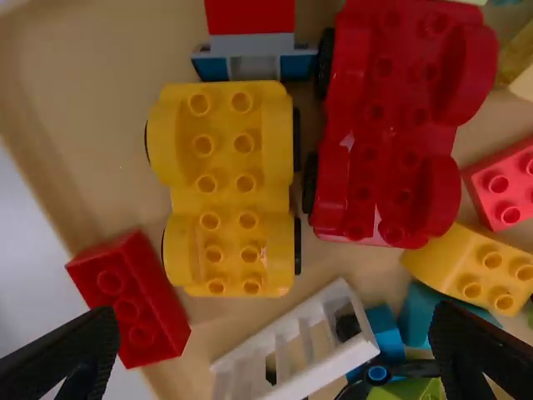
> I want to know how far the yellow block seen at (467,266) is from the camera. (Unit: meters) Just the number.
0.146
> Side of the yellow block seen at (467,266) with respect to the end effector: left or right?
right
